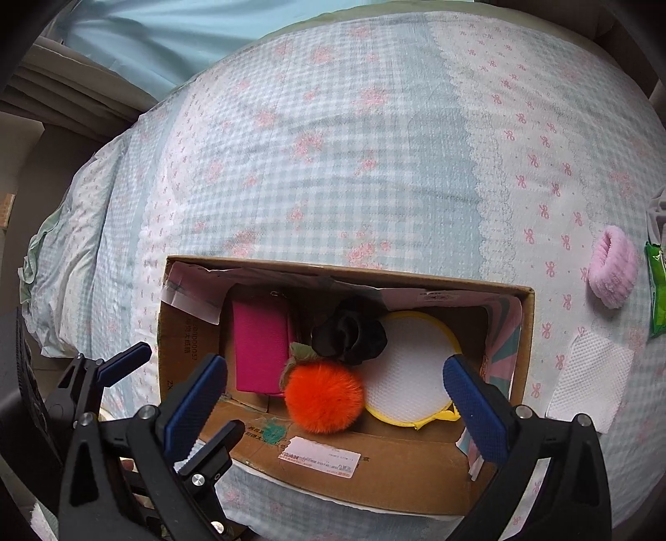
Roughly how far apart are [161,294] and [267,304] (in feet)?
0.383

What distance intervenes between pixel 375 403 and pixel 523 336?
0.151 metres

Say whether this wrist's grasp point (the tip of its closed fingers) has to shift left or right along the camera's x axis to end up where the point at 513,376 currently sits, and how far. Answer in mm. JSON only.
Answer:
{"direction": "right", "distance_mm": 109}

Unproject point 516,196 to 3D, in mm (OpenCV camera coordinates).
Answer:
(191, -93, 205)

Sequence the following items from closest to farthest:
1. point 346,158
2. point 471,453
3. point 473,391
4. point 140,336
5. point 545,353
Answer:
point 473,391 < point 471,453 < point 545,353 < point 346,158 < point 140,336

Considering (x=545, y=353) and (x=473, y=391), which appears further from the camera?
(x=545, y=353)

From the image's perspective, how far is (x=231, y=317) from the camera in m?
0.302

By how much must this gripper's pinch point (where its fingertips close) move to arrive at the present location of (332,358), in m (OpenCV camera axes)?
(-0.002, 0.023, 0.074)

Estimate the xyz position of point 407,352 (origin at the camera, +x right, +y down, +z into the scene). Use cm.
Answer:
(6.6, 6.1, 22.0)

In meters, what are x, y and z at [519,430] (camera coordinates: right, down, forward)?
(0.060, 0.047, 0.056)

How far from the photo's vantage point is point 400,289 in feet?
0.527

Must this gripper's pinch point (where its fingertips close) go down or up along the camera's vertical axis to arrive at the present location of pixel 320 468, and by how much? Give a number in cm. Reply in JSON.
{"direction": "down", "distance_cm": 11.5}

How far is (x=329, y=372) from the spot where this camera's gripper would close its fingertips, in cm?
8.8

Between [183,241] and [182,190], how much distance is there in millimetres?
109

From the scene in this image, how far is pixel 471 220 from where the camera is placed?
0.736 ft

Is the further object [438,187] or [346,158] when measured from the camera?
[346,158]

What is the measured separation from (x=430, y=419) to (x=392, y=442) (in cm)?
4.2

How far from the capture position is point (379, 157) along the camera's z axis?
0.860 feet

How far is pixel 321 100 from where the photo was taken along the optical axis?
29.7 centimetres

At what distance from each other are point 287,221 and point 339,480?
27.4 centimetres

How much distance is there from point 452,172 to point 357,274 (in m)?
0.174

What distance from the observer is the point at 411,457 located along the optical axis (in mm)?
183

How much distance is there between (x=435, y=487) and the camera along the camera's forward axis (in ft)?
0.466

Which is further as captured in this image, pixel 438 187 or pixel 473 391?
pixel 438 187

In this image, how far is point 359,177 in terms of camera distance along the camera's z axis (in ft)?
0.878

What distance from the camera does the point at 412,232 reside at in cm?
24.5

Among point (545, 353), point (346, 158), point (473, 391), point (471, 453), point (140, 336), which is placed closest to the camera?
point (473, 391)
